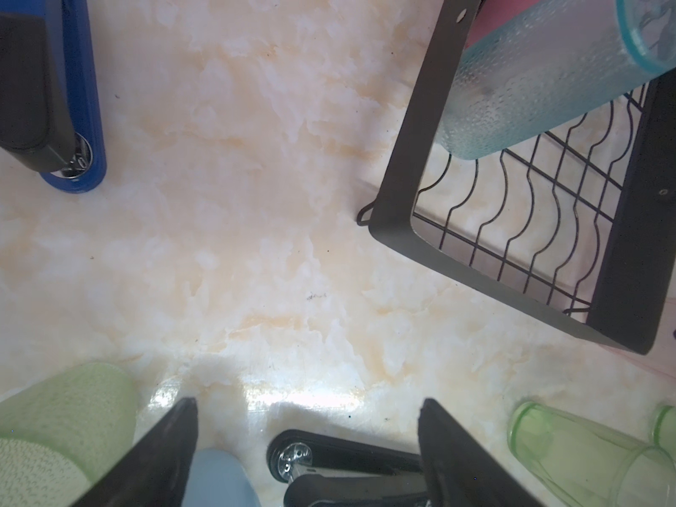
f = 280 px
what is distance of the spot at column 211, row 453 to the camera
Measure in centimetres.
19.8

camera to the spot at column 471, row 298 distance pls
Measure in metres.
0.301

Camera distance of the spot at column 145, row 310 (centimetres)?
18.5

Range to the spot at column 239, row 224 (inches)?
8.3

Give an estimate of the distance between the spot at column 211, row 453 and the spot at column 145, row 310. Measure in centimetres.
10.9

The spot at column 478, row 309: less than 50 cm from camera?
yes

